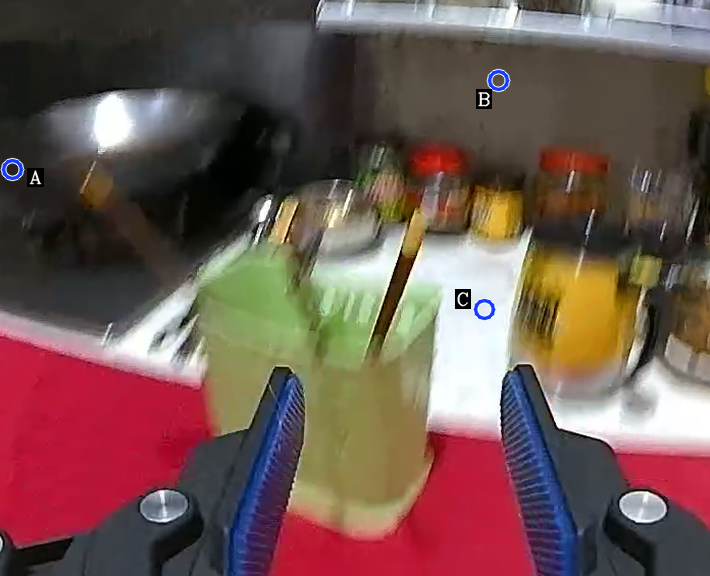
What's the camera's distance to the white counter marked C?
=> Approx. 644 mm.
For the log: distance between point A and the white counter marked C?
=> Approx. 522 mm.
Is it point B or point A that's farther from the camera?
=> Point B.
